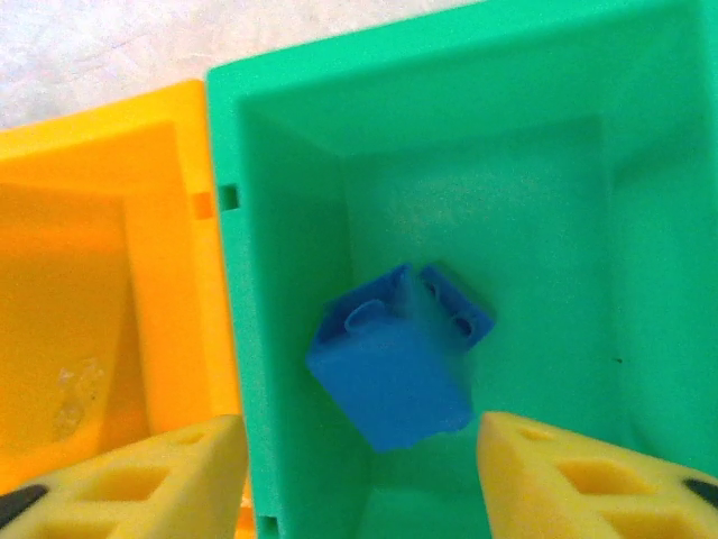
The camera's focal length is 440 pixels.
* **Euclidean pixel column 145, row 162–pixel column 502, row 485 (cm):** 15.2
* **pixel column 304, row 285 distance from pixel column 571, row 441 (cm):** 8.7
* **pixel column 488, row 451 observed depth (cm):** 8.6
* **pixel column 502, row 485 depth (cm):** 7.9
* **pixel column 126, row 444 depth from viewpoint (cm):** 21.5
